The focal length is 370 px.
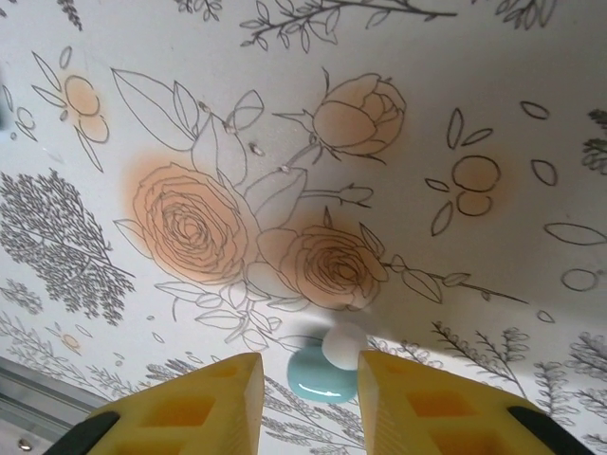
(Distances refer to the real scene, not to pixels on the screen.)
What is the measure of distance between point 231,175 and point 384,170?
0.04 m

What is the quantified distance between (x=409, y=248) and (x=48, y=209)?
0.379 ft

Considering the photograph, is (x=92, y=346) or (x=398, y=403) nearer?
(x=398, y=403)

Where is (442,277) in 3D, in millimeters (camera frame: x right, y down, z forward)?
(32, 12, 87)

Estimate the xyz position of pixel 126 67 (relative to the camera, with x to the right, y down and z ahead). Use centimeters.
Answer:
(-4.3, -3.8, 8.7)

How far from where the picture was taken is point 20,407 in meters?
0.22

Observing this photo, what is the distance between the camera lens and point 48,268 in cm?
13.8

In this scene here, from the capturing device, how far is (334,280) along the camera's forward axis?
98mm

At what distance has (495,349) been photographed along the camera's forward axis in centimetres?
9.2

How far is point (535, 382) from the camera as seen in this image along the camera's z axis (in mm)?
93

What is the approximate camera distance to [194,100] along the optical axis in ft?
0.28

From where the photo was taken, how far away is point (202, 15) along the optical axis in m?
0.08

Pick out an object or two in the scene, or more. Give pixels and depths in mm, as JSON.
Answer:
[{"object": "floral mat", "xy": [493, 85], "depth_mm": 66}]

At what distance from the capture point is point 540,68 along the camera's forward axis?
6.2 cm

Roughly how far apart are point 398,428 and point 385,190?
47 mm

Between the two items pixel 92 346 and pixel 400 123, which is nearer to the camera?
pixel 400 123

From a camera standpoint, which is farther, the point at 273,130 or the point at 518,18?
the point at 273,130

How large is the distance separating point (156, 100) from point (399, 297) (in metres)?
0.08
